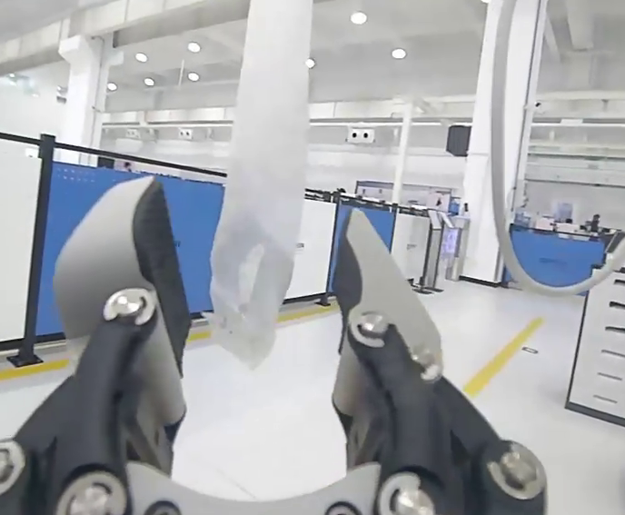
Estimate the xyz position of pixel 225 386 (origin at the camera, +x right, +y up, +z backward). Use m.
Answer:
(-0.452, -0.676, -2.301)

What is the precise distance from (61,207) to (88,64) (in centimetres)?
562.8

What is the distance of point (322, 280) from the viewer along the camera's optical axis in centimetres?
431.2

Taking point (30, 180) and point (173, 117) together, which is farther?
point (173, 117)

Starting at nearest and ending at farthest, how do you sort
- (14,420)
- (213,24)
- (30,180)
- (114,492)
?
(114,492), (14,420), (30,180), (213,24)

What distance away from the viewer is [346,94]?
7127 mm

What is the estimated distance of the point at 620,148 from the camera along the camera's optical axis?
6603 mm

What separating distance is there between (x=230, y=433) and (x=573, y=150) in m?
6.958

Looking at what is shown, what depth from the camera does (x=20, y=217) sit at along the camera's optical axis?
197.1cm

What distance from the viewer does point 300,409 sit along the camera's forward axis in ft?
7.239

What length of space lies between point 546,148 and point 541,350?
4306mm

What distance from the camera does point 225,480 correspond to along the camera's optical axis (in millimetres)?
1576

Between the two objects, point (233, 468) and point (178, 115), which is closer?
point (233, 468)

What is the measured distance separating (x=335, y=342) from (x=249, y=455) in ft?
5.330

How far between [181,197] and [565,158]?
637.8 cm

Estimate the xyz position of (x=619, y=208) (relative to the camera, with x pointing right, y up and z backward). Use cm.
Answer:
(442.8, 72.1, -669.5)

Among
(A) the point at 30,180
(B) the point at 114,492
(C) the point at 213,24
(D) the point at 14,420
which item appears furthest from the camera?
(C) the point at 213,24

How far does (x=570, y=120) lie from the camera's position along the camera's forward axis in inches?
261.30

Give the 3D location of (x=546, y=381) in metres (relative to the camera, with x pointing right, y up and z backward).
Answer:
(1.546, -0.824, -3.144)

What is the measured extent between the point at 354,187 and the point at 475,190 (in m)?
1.750

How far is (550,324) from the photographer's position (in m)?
4.707

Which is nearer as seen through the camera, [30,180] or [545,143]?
[30,180]

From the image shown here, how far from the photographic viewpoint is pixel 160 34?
6513mm
